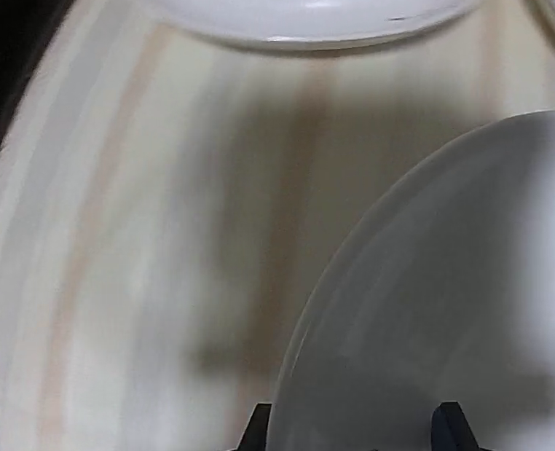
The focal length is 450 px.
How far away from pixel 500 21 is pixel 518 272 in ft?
0.658

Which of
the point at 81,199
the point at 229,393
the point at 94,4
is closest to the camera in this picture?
the point at 229,393

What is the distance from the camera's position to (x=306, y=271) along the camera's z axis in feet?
0.668

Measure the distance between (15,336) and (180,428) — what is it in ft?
0.327

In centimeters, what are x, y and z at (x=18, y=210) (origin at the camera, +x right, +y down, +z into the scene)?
(-14.3, -1.4, 21.7)

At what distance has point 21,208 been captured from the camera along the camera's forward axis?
217mm

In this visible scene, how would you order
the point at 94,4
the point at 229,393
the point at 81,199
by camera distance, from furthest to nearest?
1. the point at 94,4
2. the point at 81,199
3. the point at 229,393

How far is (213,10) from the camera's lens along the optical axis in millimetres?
252

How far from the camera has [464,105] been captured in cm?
23.2

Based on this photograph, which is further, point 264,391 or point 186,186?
point 186,186

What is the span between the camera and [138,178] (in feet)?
0.721

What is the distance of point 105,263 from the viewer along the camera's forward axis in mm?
207

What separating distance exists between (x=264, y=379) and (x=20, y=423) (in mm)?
131

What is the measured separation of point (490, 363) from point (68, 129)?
23.8cm

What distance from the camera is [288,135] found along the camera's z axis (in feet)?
0.738

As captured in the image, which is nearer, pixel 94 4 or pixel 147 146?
pixel 147 146

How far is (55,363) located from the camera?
0.193 meters

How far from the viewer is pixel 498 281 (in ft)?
0.468

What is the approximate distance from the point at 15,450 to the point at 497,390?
0.740 feet

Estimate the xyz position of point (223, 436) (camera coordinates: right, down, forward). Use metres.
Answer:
(-0.027, 0.092, 0.183)

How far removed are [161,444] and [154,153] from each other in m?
0.141

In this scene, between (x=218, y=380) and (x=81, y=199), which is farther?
(x=81, y=199)

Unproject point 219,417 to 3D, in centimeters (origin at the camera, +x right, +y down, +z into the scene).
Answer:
(-2.8, 8.4, 18.6)
